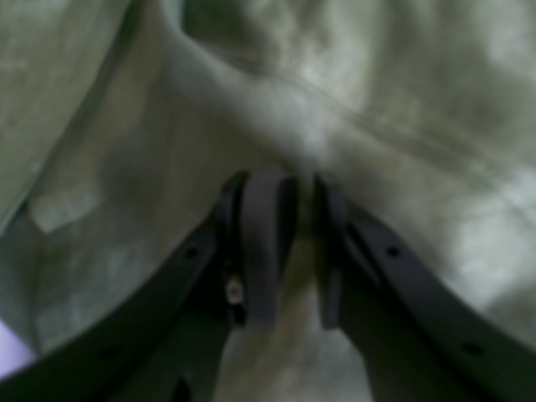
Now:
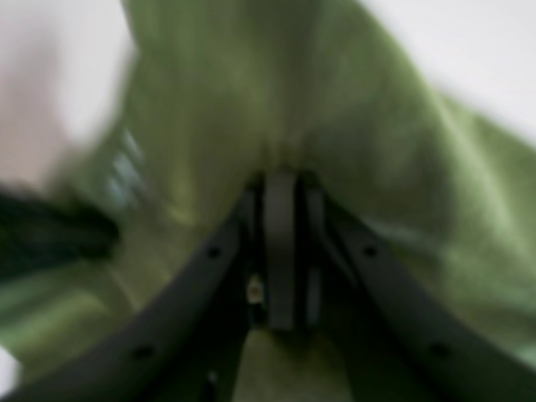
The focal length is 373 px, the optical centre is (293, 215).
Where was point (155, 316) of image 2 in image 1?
on the gripper
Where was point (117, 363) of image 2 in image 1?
on the gripper
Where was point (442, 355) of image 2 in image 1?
on the gripper
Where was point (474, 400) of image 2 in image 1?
on the gripper
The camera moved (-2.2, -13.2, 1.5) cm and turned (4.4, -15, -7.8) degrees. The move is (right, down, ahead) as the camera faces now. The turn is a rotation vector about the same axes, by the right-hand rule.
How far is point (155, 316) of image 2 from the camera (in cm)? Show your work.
In image 1: it moves with the camera, so can't triangulate
Estimated depth ≈ 6.5 cm
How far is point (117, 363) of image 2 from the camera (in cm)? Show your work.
In image 1: it moves with the camera, so can't triangulate
Estimated depth ≈ 5.5 cm
